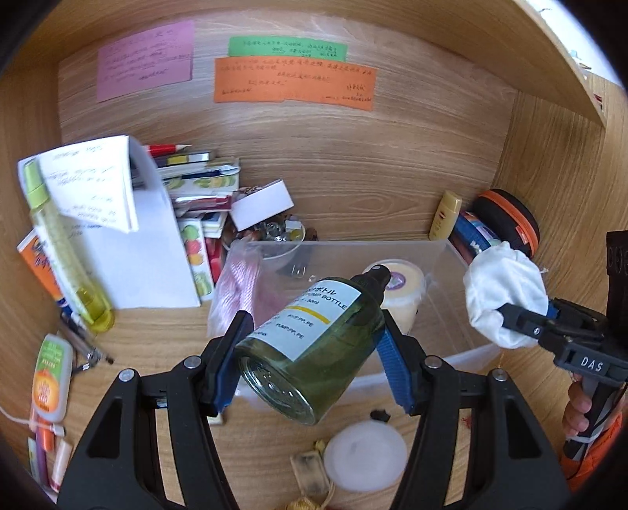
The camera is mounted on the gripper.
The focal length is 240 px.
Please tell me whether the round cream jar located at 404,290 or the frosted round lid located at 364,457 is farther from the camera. round cream jar
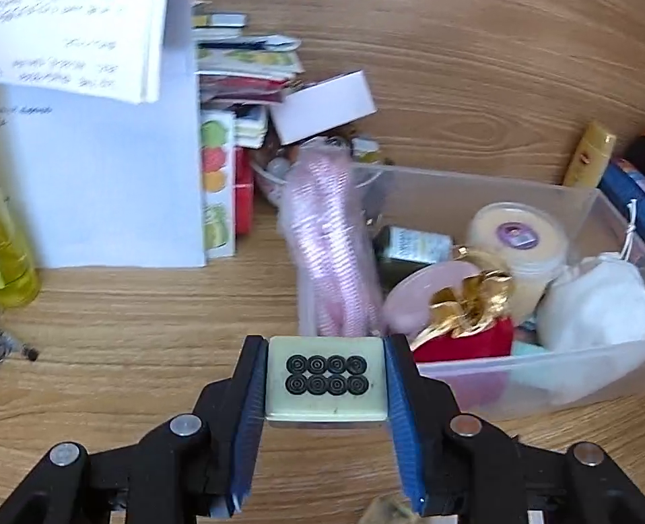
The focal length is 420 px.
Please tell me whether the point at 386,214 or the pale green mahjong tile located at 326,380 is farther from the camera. point at 386,214
